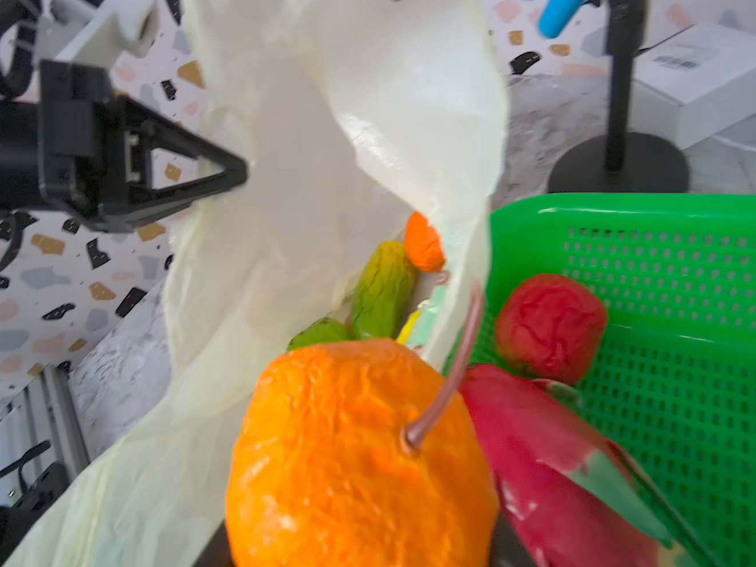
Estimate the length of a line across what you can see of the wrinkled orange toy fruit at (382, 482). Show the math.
Real size ~ 4.8 cm
Endpoints: (230, 482), (492, 482)
Size in pixels = 492 - 230 = 262 px
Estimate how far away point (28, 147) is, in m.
0.192
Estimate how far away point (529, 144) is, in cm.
45.4
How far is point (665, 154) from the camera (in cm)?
35.6
